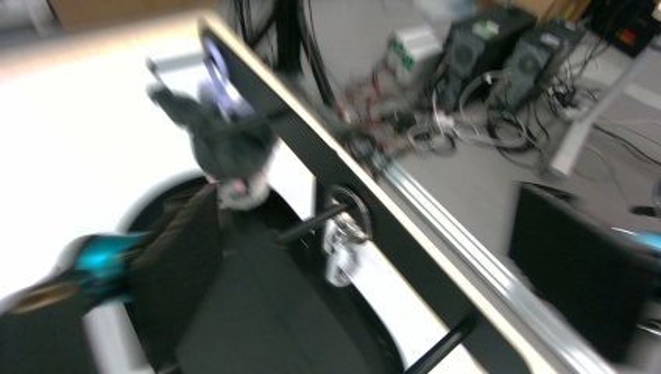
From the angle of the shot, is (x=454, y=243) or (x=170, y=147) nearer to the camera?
(x=170, y=147)

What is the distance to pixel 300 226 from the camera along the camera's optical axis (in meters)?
0.141

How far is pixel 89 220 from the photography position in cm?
32.8

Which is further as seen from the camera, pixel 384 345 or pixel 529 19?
pixel 529 19

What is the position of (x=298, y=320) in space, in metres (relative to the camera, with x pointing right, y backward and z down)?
(-0.027, -0.291, 0.115)

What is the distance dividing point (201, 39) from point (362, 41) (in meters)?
1.724

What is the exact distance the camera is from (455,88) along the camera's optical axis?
1.377 meters

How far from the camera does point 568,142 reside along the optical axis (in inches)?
52.88

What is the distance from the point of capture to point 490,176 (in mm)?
1286

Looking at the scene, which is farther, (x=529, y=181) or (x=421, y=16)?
(x=421, y=16)

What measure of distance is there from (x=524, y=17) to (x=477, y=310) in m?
1.583

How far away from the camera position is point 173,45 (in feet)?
1.692

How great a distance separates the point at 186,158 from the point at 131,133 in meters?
0.080

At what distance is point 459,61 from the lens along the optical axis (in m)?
1.315

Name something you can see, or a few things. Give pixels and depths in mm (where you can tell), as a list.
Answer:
- bar (312, 148): 167 mm
- metal ring (343, 223)
- bunny (226, 144): 245 mm

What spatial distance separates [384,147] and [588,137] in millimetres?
937

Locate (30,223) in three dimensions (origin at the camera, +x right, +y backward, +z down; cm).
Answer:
(-28.6, -32.0, 3.5)

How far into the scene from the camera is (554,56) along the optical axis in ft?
4.145
